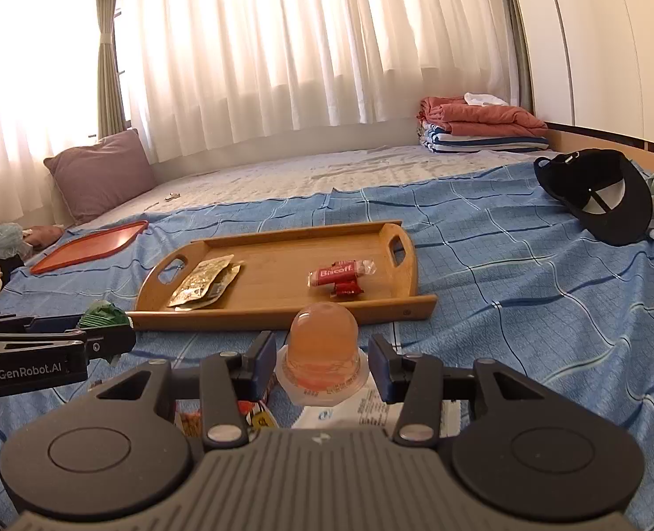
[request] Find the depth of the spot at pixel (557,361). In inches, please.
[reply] 8.5 in
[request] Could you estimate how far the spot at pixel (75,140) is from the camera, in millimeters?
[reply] 1231 mm
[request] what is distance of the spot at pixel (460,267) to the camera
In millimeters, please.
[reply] 394 mm
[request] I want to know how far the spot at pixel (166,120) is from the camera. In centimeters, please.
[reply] 156.9 cm
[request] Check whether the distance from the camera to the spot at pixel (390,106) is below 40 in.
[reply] No
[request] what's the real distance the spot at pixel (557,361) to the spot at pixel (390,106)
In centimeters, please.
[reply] 154.7 cm
